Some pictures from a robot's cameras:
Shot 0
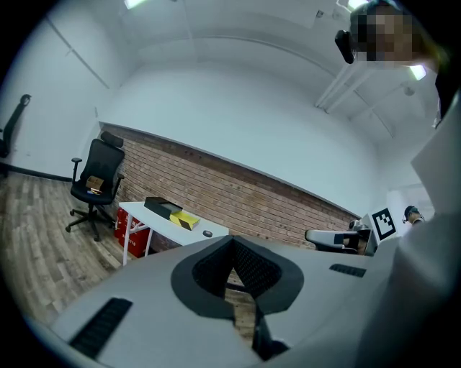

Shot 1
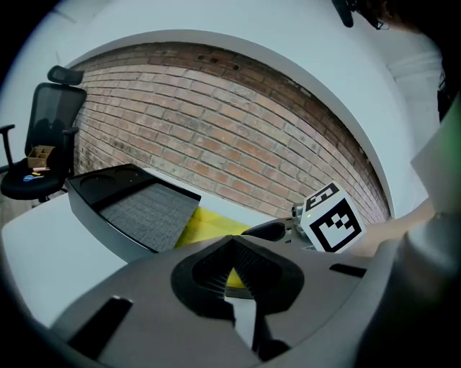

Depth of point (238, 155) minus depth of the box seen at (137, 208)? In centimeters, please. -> Close to 32 centimetres.
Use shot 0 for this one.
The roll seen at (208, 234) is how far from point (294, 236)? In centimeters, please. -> ~102 centimetres
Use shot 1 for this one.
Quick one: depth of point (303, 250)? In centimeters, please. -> About 6 centimetres from the camera.
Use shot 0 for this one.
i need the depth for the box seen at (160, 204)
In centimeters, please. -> The camera is 72 centimetres from the box seen at (160, 204).
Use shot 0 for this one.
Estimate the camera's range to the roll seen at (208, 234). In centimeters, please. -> About 74 centimetres.
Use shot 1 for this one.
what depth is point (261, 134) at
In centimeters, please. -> It's roughly 46 centimetres from the lens.
